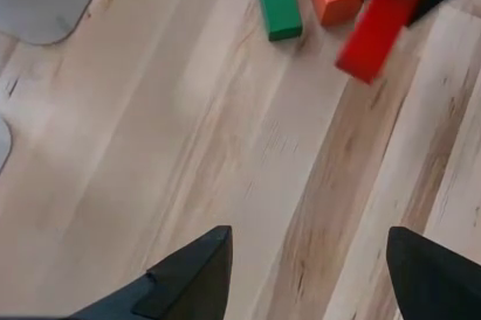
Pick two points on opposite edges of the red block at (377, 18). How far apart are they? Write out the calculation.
Actual size: about 2.1 cm
Edges: (365, 11), (400, 30)
Size in the image = sqrt((400 - 365)^2 + (30 - 11)^2) = 40 px
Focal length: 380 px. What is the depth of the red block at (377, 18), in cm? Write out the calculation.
Depth = focal length * actual size / size in the image = 380 * 2.1 / 40 = 19.9 cm
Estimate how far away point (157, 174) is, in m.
0.248
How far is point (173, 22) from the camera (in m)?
0.263
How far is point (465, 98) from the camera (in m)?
0.270
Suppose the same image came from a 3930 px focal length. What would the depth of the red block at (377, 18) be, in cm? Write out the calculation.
Depth = focal length * actual size / size in the image = 3930 * 2.1 / 40 = 206.3 cm
